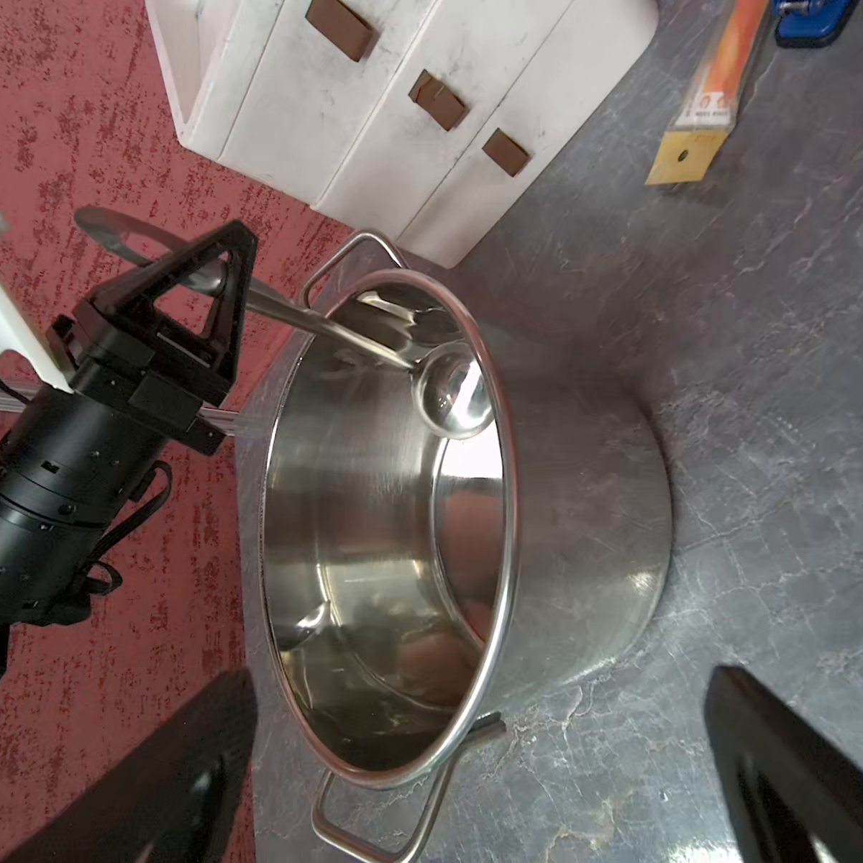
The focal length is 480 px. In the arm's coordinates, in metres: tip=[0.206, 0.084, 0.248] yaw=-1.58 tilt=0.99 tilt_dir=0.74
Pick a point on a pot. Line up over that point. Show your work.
Pot: pixel (464, 567)
Spot straight below the gripper: (804, 592)
Offset right in the image: about -0.247 m
Offset up in the image: about -0.001 m
Image right, in the arm's axes = (cos(yaw), sin(yaw)) = (cos(-1.58), sin(-1.58)) = (-0.009, -1.000)
Image up, in the arm's axes = (-sin(yaw), cos(yaw)) = (1.000, -0.009)
Move = offset right * image right + offset up * image up = -0.247 * (-0.009, -1.000) + (-0.001) * (1.000, -0.009) = (0.001, 0.247) m
Goal = tip + move = (0.206, 0.084) + (0.001, 0.247) = (0.207, 0.331) m
Distance to move = sqrt(0.001^2 + 0.247^2) = 0.247 m
Lined up already (within 0.02 m)? 0.247 >= 0.02, so no
